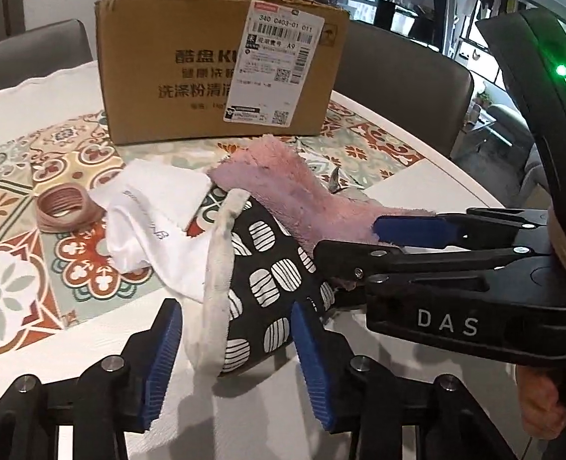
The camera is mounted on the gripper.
the point at (247, 154) distance to camera = 21.0 centimeters
the point at (254, 122) depth value = 29.8 centimeters
farthest of the point at (78, 361) and the point at (392, 37) = the point at (392, 37)
the point at (471, 389) depth (from camera) = 15.6 centimeters
